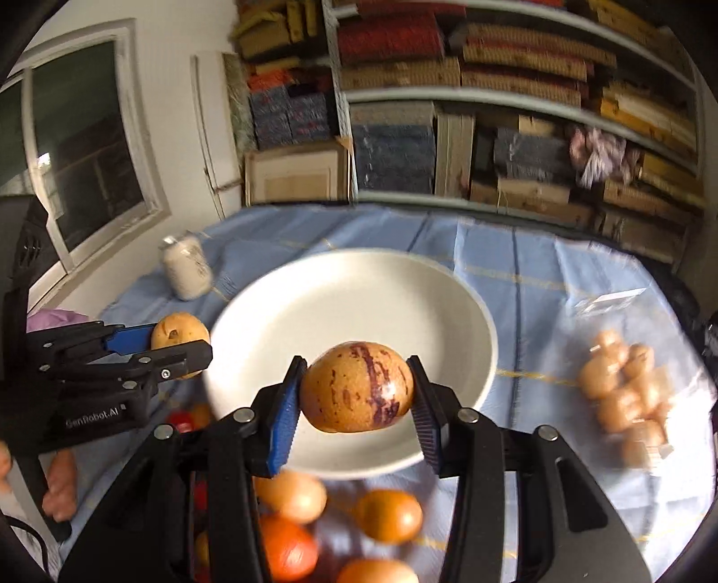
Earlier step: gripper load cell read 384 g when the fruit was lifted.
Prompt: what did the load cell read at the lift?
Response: 384 g

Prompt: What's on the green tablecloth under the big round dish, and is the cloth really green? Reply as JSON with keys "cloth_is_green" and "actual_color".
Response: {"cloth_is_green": false, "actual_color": "blue"}

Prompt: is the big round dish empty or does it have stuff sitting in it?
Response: looks empty

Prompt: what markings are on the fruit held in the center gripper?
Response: dark purple streaks and blotches

Prompt: in the picture how much farther away the point at 312,282 is than the purple-streaked fruit at 357,388
[inches]
Response: 9.3 inches

